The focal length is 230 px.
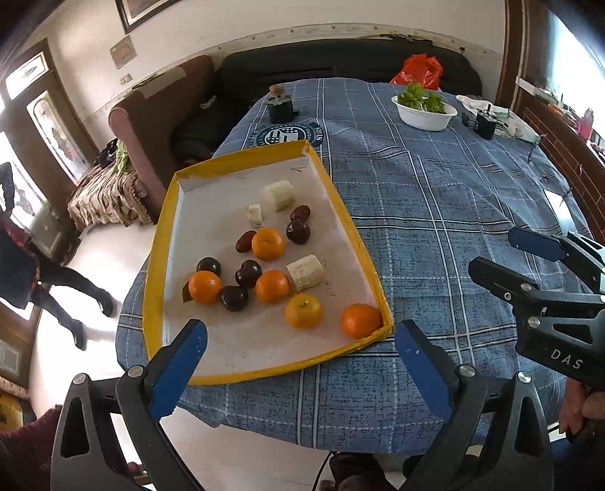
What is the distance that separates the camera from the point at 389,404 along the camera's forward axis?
0.163 metres

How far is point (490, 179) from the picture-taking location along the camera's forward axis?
0.309 metres

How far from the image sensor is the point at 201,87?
1243 millimetres

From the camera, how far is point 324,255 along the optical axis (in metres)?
0.266

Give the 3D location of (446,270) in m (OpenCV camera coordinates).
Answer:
(0.172, 0.020, 0.236)

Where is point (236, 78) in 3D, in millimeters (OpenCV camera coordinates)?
(-460, -1242, 1250)

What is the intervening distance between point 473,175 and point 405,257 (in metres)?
0.250

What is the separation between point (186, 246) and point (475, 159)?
540mm

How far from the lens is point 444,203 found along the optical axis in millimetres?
293

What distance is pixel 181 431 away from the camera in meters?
0.734

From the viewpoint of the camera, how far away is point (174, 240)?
29.5cm

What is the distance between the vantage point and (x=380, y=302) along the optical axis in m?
0.196

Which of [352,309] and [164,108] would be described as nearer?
[352,309]

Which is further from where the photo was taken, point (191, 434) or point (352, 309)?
point (191, 434)

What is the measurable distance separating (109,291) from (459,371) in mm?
1856

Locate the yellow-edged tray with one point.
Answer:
(165,242)

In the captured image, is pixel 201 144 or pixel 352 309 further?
pixel 201 144

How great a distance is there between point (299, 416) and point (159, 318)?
0.583 feet
